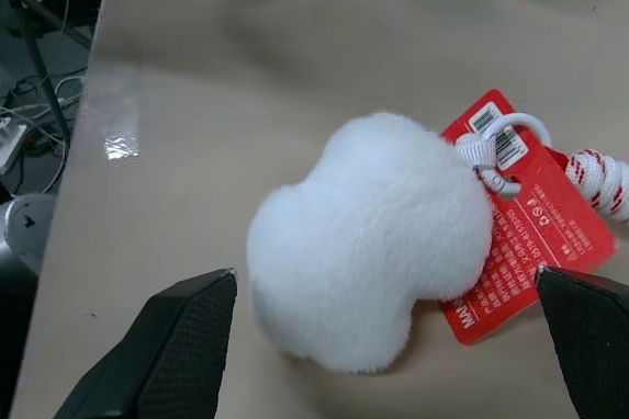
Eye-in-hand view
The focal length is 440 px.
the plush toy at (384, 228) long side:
0.071 metres
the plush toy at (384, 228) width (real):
0.043 metres
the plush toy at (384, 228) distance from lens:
0.105 metres
